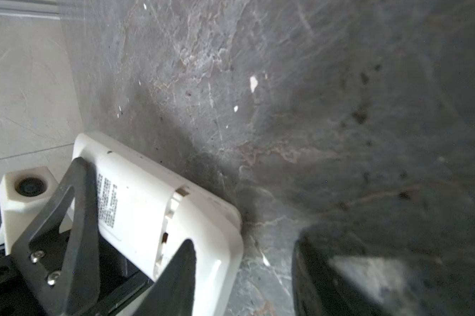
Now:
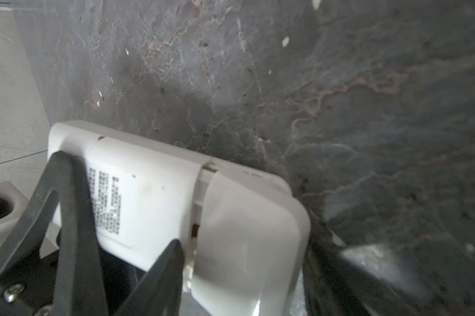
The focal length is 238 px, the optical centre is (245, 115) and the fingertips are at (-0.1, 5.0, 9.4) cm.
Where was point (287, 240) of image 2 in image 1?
[221, 255]
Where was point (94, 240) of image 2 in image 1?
[95, 228]
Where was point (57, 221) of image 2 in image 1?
[73, 209]
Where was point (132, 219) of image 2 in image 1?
[123, 219]
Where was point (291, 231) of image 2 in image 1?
[224, 249]
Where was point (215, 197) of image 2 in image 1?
[181, 215]
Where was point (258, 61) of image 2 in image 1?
[220, 117]
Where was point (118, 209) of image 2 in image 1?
[114, 209]
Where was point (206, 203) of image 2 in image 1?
[174, 219]
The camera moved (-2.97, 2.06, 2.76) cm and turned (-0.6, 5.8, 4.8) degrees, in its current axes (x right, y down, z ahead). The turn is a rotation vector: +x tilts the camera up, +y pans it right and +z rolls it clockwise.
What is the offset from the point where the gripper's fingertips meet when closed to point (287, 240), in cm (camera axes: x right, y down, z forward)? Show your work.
Match in image 1: (221, 255)
Lens distortion: small
With the camera's turn undone = (221, 255) rotated by (0.6, -5.8, -4.8) degrees = (208, 256)
Disparity in x = 208 - 287 = -79 px
Pixels from centre = 208 - 245 = -37 px
Depth = (focal length * move right - pixels from centre * move ahead) / disparity = (238 * (-2.97) - (-37) * 2.76) / (-79) = (-706.86 - (-102.12)) / (-79) = -604.74 / (-79) = 7.7 cm
Right of the camera ~ 1.4 cm
Down from the camera ~ 3.8 cm
From the fingertips = (right, down, depth) - fingertips = (1.4, 3.8, 7.7) - (-0.1, 5.0, 9.4) = (1.5, -1.2, -1.7) cm
Would the fingertips close on that exact spot? no
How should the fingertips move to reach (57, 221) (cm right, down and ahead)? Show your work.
Match in image 1: (73, 209)
Lens distortion: small, but non-square pixels can throw off triangulation
Depth by eye ~ 11.9 cm
Right of the camera ~ -9.4 cm
Down from the camera ~ 5.0 cm
From the fingertips = (right, down, depth) - fingertips = (-9.4, 5.0, 11.9) - (-0.1, 5.0, 9.4) = (-9.3, 0.0, 2.5) cm
Would the fingertips close on that exact spot? no
